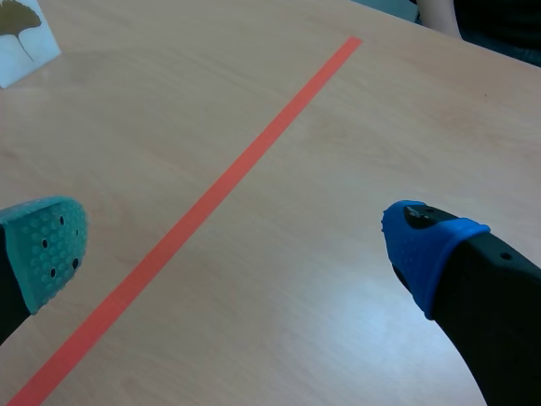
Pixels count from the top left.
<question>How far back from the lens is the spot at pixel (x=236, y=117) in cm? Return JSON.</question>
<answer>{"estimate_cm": 44.0}</answer>
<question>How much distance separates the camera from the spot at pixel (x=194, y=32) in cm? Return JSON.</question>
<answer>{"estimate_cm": 53.5}</answer>
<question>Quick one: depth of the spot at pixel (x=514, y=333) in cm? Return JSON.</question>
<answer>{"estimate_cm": 6.8}</answer>
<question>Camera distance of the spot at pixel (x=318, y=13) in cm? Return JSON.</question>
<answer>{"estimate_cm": 57.8}</answer>
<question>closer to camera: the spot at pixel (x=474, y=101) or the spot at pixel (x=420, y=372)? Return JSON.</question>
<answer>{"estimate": "spot at pixel (x=420, y=372)"}</answer>
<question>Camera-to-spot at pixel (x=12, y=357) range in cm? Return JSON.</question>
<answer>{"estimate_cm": 28.1}</answer>
